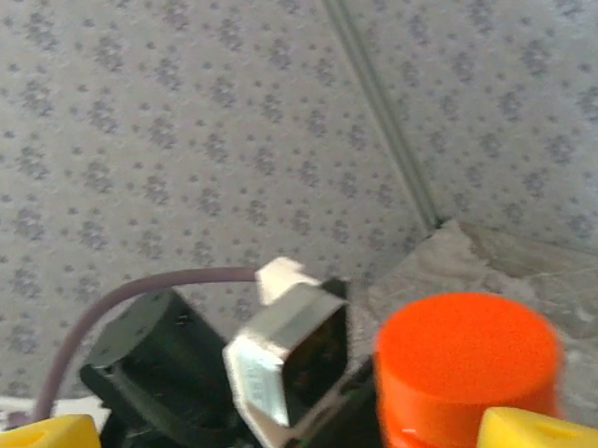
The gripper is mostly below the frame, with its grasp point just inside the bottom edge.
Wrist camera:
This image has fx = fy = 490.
- For alignment with the orange bottle at (459, 354), would you move the gripper left or right?
- Right.
- How far forward is the orange bottle at (459, 354), measured from the fingertips along where the gripper points in inches?
- 1.6 inches.
